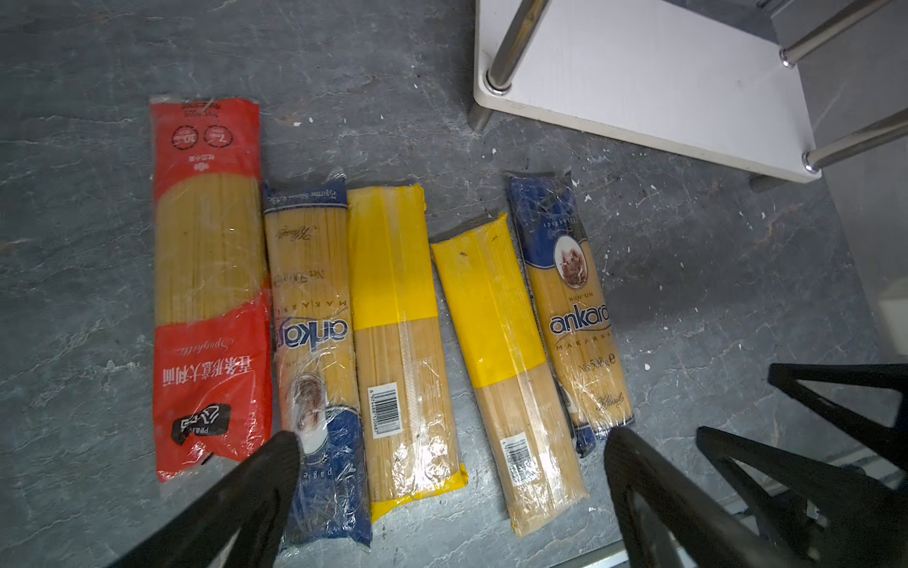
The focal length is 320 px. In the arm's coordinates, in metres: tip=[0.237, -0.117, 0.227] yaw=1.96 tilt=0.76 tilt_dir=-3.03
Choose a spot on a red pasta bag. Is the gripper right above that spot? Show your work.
Red pasta bag: pixel (213, 294)
Spot straight below the gripper: (395, 392)
Offset right in the image ≈ -0.143 m
Offset up in the image ≈ 0.072 m
Image right, in the arm's axes = (cos(yaw), sin(yaw)) = (cos(1.96), sin(1.96)) = (-0.379, 0.925)
Image up, in the arm's axes = (-sin(yaw), cos(yaw)) = (-0.925, -0.379)
Move = offset right × image right + offset up × image up = -0.143 × (-0.379, 0.925) + 0.072 × (-0.925, -0.379) = (-0.012, -0.160) m
Goal = tip + move = (0.237, -0.117) + (-0.012, -0.160) = (0.225, -0.277) m
Distance to move = √((-0.012)² + (-0.160)²) = 0.160 m
Lined up (within 0.02 m)? 0.160 ≥ 0.02, so no
